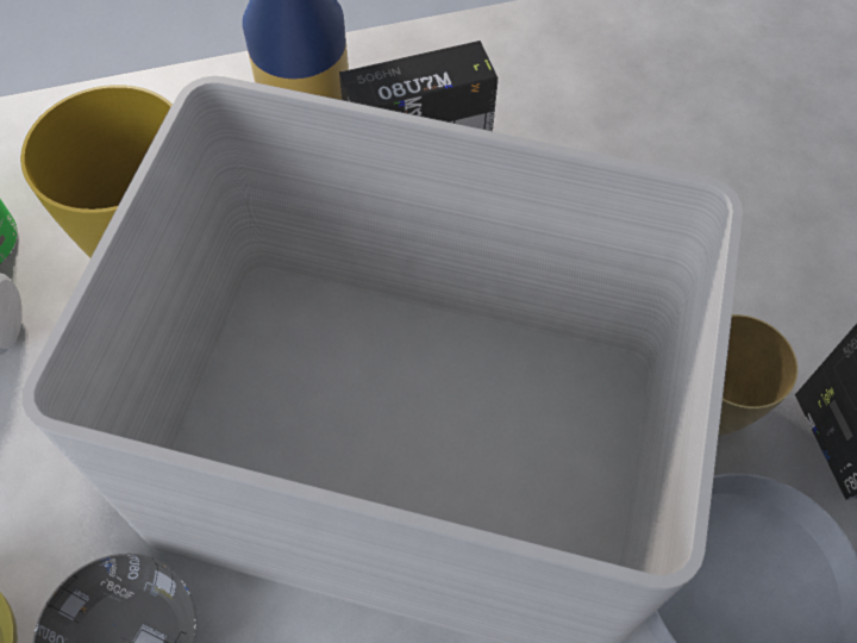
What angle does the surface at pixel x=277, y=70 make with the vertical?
0 degrees.
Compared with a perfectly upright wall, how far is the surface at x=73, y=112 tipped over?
3 degrees.
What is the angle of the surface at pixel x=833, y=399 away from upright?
0 degrees.
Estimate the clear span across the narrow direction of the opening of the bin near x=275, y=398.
7.7 in.
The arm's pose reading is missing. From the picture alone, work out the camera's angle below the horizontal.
61 degrees.
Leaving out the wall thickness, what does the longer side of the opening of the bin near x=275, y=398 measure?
11.1 in.
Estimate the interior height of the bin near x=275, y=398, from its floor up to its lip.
7.2 in.
